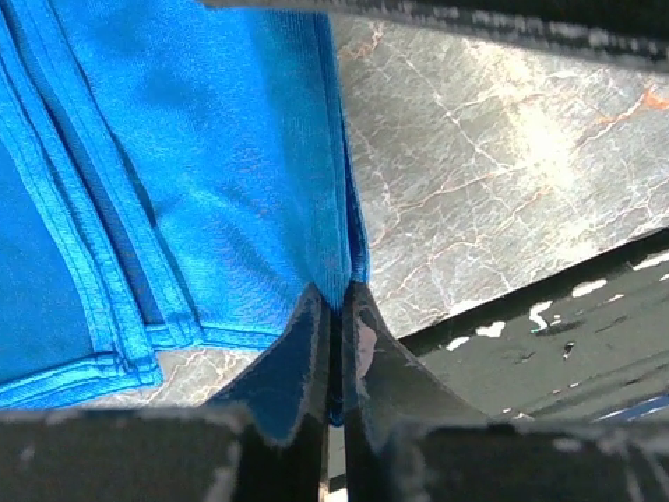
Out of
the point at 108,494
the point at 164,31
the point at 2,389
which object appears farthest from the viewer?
the point at 2,389

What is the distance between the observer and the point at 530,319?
0.201 meters

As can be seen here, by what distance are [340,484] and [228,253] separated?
0.110 metres

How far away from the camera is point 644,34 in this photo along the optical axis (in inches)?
2.35

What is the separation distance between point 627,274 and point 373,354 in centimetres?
12.8

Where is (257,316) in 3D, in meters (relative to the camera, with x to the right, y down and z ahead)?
(-0.024, 0.020, 0.190)

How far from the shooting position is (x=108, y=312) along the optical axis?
188 millimetres

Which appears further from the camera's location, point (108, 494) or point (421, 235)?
point (421, 235)

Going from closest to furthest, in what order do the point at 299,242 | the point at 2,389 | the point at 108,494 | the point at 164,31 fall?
the point at 108,494 → the point at 164,31 → the point at 299,242 → the point at 2,389

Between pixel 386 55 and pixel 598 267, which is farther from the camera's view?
pixel 598 267

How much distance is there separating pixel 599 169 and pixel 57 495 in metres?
0.175

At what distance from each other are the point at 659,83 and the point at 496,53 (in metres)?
0.048

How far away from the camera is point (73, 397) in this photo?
200 mm

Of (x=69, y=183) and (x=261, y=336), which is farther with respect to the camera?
(x=261, y=336)

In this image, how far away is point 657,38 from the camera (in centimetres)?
5.9

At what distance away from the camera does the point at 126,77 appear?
15.9 centimetres

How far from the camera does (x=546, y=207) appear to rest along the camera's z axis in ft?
0.593

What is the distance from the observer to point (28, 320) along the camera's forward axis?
189 millimetres

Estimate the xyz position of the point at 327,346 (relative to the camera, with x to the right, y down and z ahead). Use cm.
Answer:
(-0.1, 1.7, 10.8)

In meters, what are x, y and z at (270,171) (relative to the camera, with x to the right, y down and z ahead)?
(-0.018, -0.022, 0.168)

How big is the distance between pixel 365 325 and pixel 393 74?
0.252 ft

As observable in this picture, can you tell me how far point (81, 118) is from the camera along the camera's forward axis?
0.163 meters

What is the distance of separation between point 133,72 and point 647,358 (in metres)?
0.190
